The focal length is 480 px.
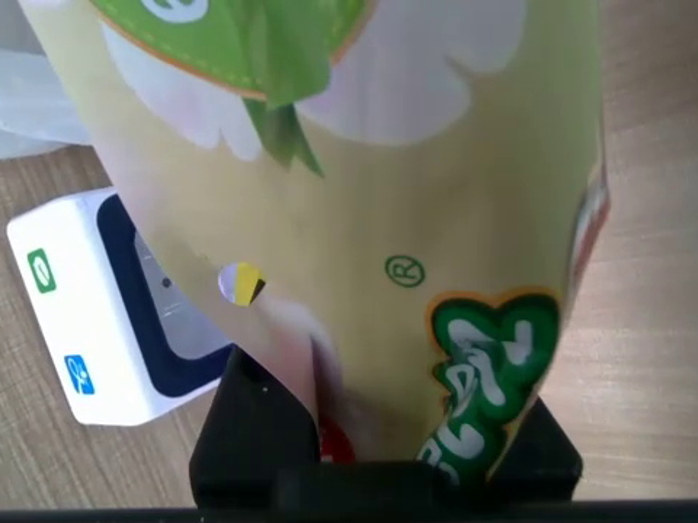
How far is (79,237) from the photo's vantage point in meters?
0.153

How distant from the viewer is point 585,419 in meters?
0.439

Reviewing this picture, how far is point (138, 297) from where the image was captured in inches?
6.44

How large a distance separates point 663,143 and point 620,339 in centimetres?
15.5

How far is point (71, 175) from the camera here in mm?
198

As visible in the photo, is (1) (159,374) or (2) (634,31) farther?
(2) (634,31)

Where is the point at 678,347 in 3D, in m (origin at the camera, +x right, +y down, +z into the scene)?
(0.242, 0.064, 0.369)

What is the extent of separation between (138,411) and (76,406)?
0.041 metres

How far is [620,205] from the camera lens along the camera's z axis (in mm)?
358

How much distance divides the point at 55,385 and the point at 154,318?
0.064 metres

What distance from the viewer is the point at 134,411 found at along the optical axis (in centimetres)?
16.5

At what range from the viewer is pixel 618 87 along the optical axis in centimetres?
33.1

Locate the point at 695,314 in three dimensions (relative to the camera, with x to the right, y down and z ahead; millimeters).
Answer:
(243, 37, 353)

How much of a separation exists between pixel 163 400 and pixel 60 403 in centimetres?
5.6

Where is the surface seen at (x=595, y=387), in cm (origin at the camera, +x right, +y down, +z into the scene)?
(20.9, 10.8, 42.2)

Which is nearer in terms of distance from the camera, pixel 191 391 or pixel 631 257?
pixel 191 391

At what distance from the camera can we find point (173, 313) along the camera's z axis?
0.558 ft

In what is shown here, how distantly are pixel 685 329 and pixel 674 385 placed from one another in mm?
51

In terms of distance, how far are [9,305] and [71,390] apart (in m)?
0.042

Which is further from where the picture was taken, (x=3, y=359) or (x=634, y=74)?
(x=634, y=74)

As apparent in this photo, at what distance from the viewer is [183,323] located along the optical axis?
172mm
